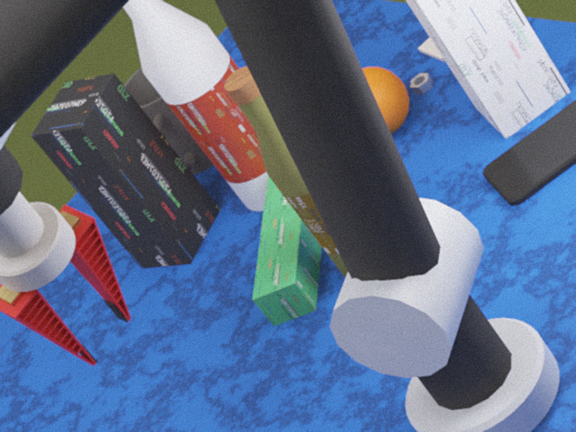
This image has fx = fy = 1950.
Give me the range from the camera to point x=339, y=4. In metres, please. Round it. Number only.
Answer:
2.1
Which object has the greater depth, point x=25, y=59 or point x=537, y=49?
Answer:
point x=537, y=49
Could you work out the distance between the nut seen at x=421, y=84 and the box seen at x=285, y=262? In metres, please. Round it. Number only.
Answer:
0.3
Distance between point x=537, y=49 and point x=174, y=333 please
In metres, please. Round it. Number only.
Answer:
0.4
